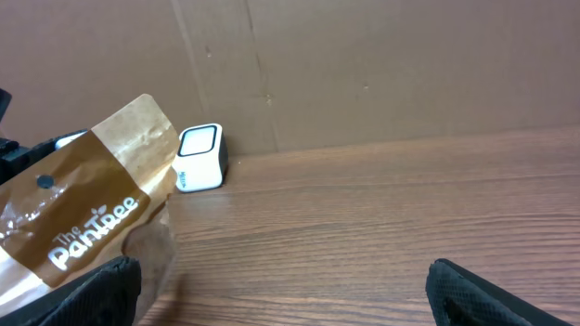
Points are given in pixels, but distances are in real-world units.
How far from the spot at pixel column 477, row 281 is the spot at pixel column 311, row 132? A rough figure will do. 57 cm
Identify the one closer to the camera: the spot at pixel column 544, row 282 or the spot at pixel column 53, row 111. the spot at pixel column 544, row 282
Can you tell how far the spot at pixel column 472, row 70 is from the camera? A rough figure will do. 53 cm
